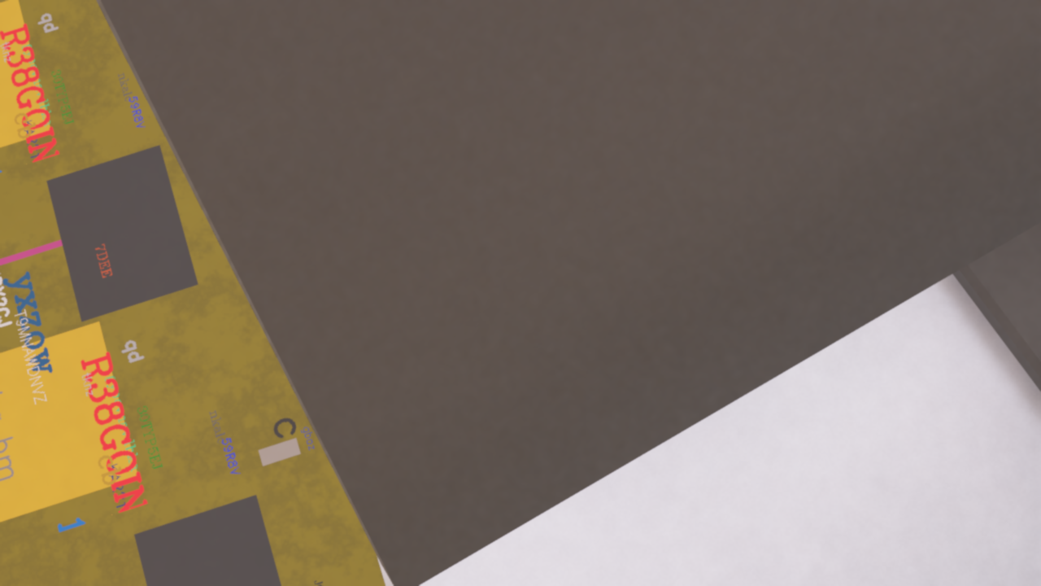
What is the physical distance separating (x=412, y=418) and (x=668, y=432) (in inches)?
3.77

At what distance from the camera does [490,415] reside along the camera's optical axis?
37.7 cm

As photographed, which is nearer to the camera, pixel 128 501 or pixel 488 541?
pixel 488 541

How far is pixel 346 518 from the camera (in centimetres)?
124.2

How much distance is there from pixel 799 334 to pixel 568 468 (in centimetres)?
5.6

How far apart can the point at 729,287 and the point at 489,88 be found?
0.121m

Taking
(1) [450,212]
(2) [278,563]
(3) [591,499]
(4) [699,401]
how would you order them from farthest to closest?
(2) [278,563] → (3) [591,499] → (4) [699,401] → (1) [450,212]

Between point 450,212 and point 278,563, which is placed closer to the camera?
point 450,212

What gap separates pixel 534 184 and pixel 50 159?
1.094m

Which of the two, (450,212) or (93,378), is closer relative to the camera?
(450,212)

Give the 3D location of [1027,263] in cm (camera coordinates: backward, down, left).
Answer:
(-54.1, -0.8, -13.1)

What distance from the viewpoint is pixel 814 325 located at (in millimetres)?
432

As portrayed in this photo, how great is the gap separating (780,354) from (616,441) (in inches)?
1.58

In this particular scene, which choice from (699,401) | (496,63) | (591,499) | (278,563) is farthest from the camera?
(278,563)

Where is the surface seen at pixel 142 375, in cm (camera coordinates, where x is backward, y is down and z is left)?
(-129.0, 5.1, 23.3)

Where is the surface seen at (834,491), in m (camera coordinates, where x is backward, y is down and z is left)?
(-0.531, 0.050, -0.080)

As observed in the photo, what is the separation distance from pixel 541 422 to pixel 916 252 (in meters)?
0.091

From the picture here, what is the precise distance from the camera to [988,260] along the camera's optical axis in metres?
0.542

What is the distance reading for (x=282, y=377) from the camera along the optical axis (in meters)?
1.282

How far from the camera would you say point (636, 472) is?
21.14 inches

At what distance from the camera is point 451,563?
17.12 inches

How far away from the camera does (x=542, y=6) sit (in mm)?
267

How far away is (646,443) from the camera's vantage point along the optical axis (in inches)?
17.25
